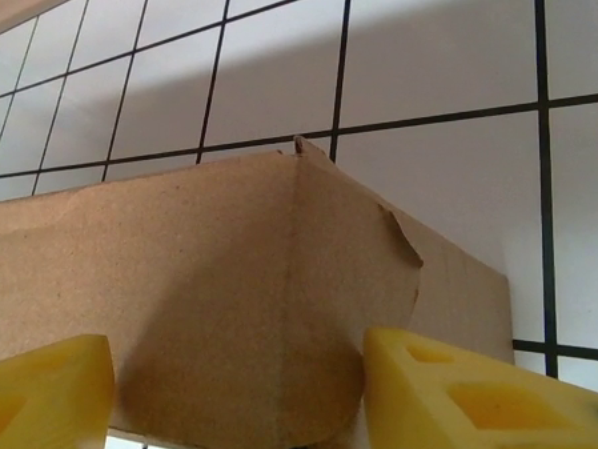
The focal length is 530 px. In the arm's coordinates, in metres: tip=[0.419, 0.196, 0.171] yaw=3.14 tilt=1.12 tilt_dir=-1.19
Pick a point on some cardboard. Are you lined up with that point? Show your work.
Cardboard: at (236, 279)
Where the gripper would land if lowered vertically: (233, 359)
Error right in the picture ≈ 0.008 m
Error up in the picture ≈ 0.011 m
Picture right, in the arm's axes = (cos(yaw), sin(yaw)) = (cos(3.14), sin(3.14)) = (-1.000, 0.002)
Picture up, in the arm's axes = (-sin(yaw), cos(yaw)) = (-0.002, -1.000)
Move = error right × picture right + error up × picture up = 0.008 × (-1.000, 0.002) + 0.011 × (-0.002, -1.000) = (-0.008, -0.011) m
Goal = tip + move = (0.419, 0.196) + (-0.008, -0.011) = (0.411, 0.185) m
Length of the move = √((-0.008)² + (-0.011)²) = 0.014 m
Lined up (within 0.02 m)? 0.014 < 0.02, so yes
